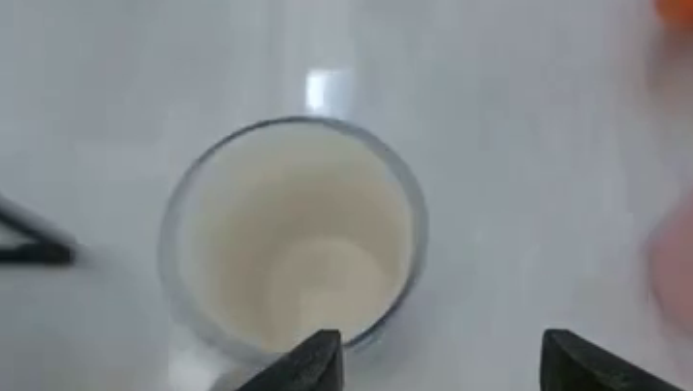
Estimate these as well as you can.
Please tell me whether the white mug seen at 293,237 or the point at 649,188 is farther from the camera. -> Between the point at 649,188 and the white mug seen at 293,237, the one that lies farther from the camera is the point at 649,188.
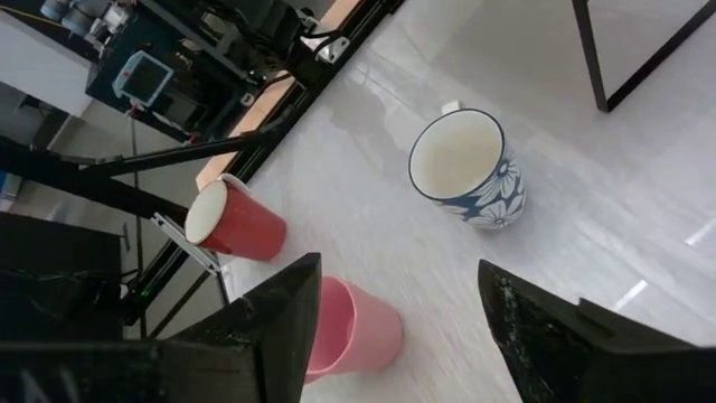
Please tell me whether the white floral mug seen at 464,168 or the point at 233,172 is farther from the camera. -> Between the point at 233,172 and the white floral mug seen at 464,168, the one that lies farther from the camera is the point at 233,172.
